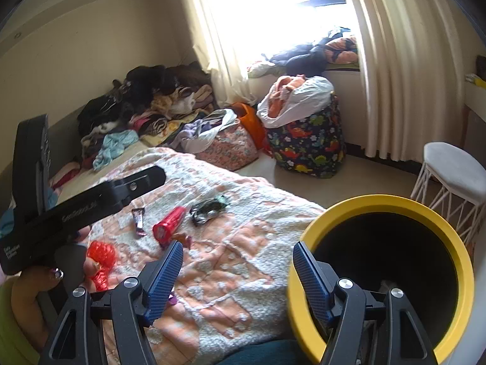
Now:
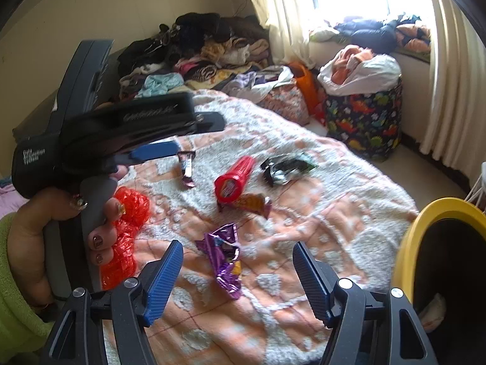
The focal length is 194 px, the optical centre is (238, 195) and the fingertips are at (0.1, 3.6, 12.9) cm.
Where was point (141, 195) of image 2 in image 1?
[108, 245]
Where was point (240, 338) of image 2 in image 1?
[180, 331]
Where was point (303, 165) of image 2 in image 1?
[218, 205]
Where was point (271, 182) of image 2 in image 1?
[195, 223]
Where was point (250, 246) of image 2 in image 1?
[181, 269]
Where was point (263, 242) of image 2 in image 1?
[189, 265]
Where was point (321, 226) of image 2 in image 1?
[228, 247]
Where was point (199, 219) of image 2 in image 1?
[150, 257]
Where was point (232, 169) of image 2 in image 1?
[164, 219]
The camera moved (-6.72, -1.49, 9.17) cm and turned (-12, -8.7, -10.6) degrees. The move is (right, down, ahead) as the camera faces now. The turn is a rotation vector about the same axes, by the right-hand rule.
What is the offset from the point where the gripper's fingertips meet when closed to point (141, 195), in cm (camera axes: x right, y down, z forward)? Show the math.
Same point in image 1: (108, 245)
Lens distortion: too large to triangulate
Estimated depth ≈ 24.2 cm
Right of the camera ≈ -13.2 cm
Down from the camera ≈ -0.1 cm
From the fingertips = (right, down, depth) − fingertips = (-13.2, -0.1, 24.2) − (0.1, 3.6, 12.9) = (-13.3, -3.7, 11.3) cm
Would closing now pinch that exact spot? no
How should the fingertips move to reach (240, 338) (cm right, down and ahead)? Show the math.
Same point in image 1: (180, 331)
Lens distortion: large, but it has little effect on this depth
Without the rotation = (180, 331) rotated by (12, 8.7, 10.6) degrees = (198, 266)
Shift in y = 266 − 338 = -72 px
Pixels from centre = 266 − 195 = 71 px
Depth = (focal length × move down − pixels from centre × move ahead) / shift = (194 × (-1.49) − 71 × 9.17) / (-72) = (-289.06 − 651.07) / (-72) = -940.13 / (-72) = 13.1 cm
Right of the camera ≈ 0.2 cm
Down from the camera ≈ 12.0 cm
From the fingertips = (right, down, depth) − fingertips = (0.2, 12.0, 13.1) − (0.1, 3.6, 12.9) = (0.1, 8.4, 0.2) cm
Would closing now pinch that exact spot? no
